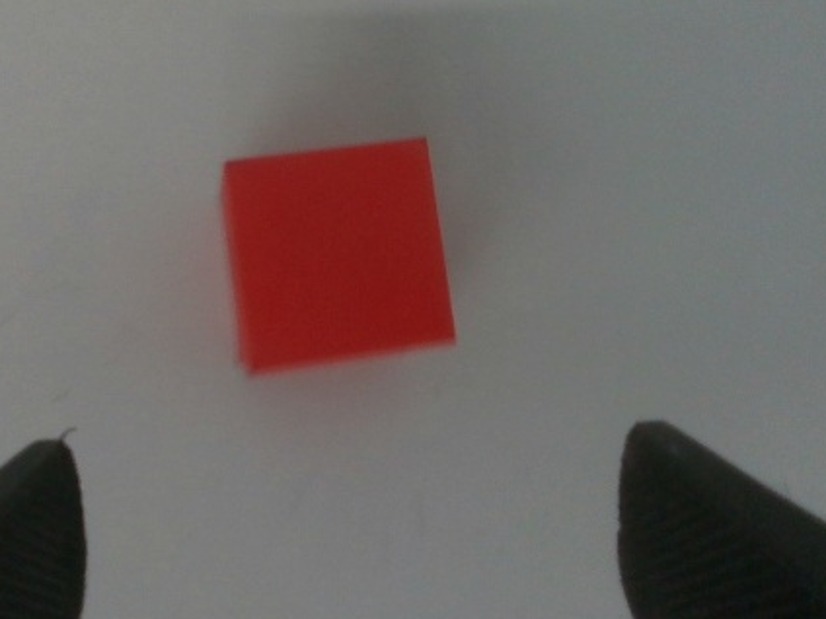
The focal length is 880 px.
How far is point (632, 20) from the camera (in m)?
0.279
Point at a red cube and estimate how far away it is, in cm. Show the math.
Pixel: (330, 209)
Edge pixels: (233, 267), (440, 242)
Apparent size = √((440 − 233)² + (267 − 242)²) = 209 px
Real size ≈ 5.0 cm
Distance from the camera = focal length × real size ÷ apparent size = 880 × 5.0 ÷ 209 = 21.1 cm
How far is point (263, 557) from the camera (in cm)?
25.0
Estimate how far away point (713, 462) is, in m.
0.102
